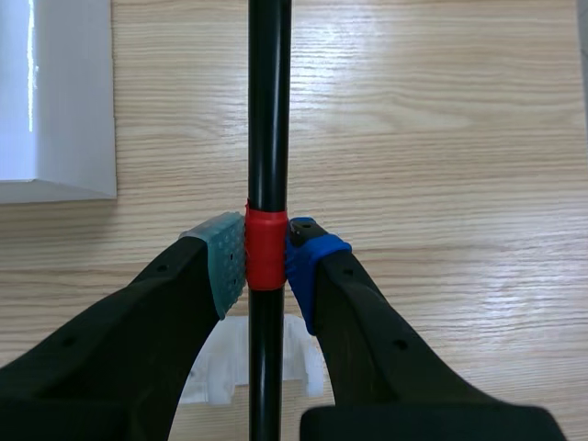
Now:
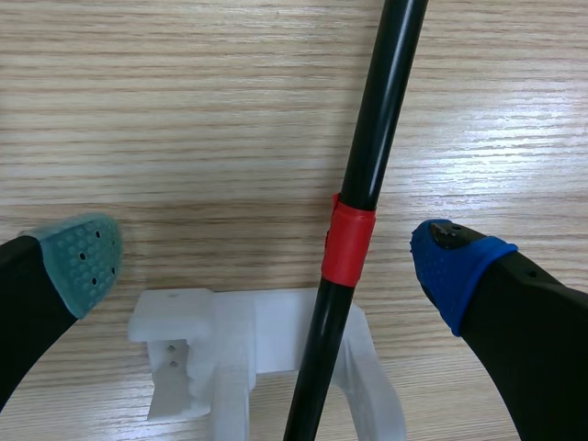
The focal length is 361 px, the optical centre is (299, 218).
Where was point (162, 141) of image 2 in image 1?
[189, 220]
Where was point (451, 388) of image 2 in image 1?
hidden
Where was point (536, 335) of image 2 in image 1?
on the gripper
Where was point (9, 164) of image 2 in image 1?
[109, 237]
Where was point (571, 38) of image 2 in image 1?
[412, 151]
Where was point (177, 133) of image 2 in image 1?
[198, 216]
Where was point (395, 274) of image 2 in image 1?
hidden
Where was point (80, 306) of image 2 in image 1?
on the gripper
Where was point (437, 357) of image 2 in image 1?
hidden
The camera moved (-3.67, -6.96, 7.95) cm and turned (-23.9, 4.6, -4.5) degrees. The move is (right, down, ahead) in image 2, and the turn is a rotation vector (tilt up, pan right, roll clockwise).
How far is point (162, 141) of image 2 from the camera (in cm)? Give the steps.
Same point in image 1: (189, 220)
Lens distortion: small
Corrected for the turn = (189, 220) rotated by (23.9, -4.6, 4.5) degrees = (150, 46)
Shift in y = 46 - 141 = -95 px
Pixels from centre = 46 - 218 = -172 px
Depth = (focal length * move down - pixels from centre * move ahead) / shift = (361 * (-6.96) - (-172) * 7.95) / (-95) = (-2512.56 - (-1367.4)) / (-95) = -1145.16 / (-95) = 12.1 cm
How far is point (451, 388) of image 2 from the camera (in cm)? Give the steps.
Same point in image 1: hidden, so can't triangulate
Estimated depth ~ 19.6 cm
